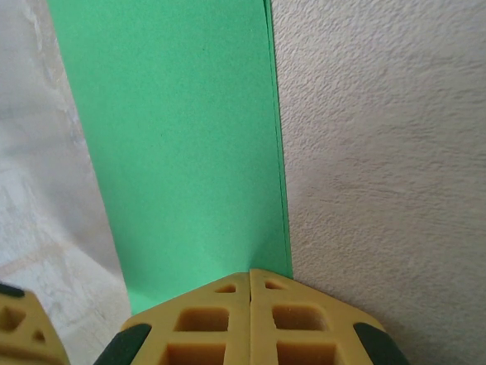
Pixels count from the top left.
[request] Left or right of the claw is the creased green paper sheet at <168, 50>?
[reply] left
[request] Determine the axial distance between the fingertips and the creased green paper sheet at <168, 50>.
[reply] about 0.024 m
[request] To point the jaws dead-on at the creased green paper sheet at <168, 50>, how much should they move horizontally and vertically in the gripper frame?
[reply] 0.024 m left / 0.061 m up
